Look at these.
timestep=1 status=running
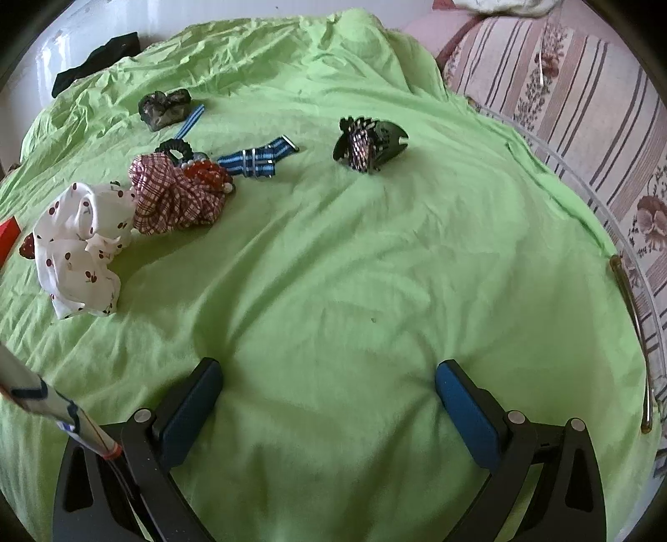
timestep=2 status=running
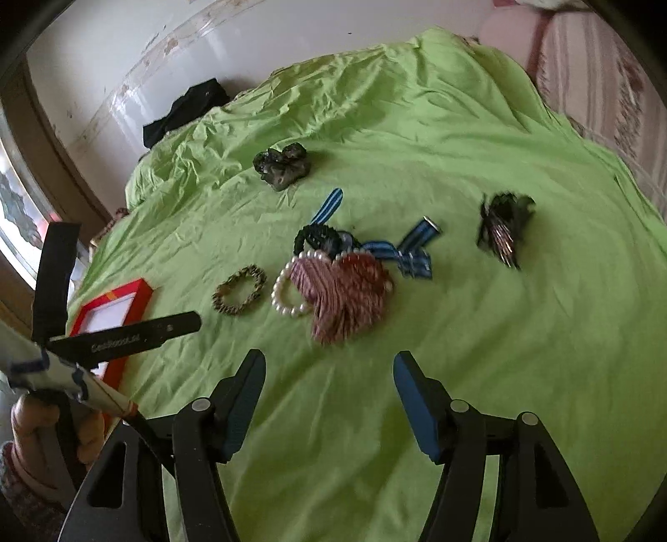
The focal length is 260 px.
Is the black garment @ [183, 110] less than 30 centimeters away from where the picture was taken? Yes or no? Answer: no
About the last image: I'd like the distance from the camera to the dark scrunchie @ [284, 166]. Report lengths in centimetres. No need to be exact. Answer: approx. 38 centimeters
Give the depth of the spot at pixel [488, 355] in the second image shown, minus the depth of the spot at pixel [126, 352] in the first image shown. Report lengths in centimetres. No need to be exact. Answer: 5 centimeters
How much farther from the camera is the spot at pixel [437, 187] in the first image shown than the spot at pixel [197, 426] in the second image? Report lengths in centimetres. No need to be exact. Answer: 13 centimeters
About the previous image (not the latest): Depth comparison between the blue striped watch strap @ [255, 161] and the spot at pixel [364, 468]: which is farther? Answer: the blue striped watch strap @ [255, 161]
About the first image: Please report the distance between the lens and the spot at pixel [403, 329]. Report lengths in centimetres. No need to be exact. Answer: approx. 11 centimeters
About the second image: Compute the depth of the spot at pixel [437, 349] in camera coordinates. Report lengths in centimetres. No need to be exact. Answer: approx. 16 centimeters
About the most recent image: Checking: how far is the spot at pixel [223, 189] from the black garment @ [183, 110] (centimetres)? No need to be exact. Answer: approx. 41 centimeters
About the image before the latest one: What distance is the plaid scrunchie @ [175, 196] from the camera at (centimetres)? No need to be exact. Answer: approx. 13 centimeters
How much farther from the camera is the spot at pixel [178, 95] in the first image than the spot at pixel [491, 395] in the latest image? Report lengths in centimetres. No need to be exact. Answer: 14 centimeters
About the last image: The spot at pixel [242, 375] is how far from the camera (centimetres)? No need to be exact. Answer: approx. 9 centimeters
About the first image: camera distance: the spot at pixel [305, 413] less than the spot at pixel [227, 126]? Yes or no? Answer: yes
